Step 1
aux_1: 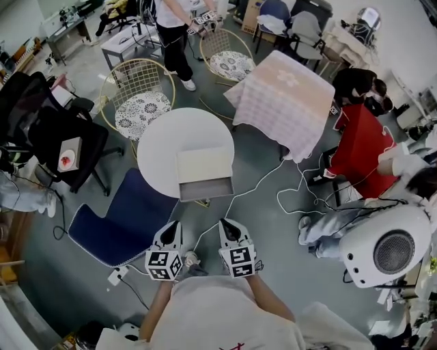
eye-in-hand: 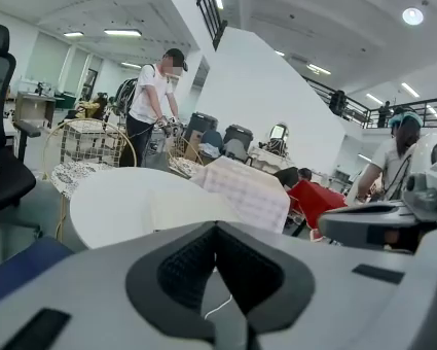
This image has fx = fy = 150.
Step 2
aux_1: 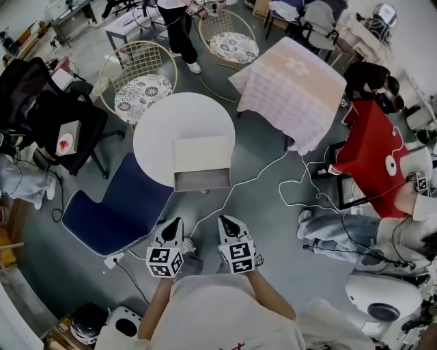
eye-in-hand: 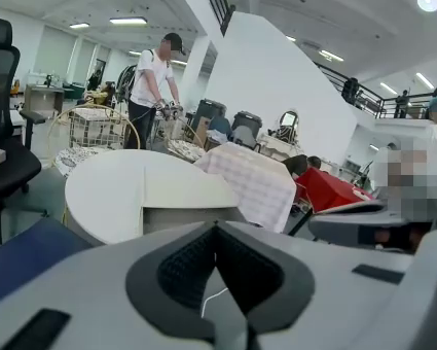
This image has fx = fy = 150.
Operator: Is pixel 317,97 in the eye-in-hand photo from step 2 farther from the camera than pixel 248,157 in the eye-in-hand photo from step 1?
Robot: yes
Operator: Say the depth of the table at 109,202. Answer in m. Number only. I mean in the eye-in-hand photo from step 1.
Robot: 0.39
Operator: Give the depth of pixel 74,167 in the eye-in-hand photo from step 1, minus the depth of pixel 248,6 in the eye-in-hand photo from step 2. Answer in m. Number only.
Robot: -2.76
